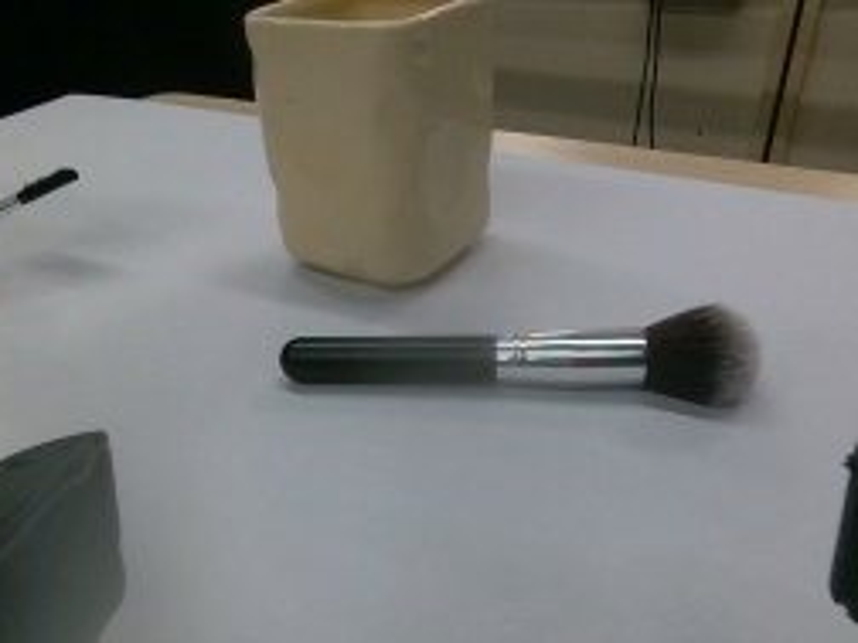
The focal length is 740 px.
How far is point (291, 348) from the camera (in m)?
0.270
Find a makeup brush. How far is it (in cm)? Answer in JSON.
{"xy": [692, 355], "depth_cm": 24.1}
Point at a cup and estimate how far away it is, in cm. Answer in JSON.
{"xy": [369, 66], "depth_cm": 26.3}
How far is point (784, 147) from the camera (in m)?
1.360
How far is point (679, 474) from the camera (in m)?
0.224
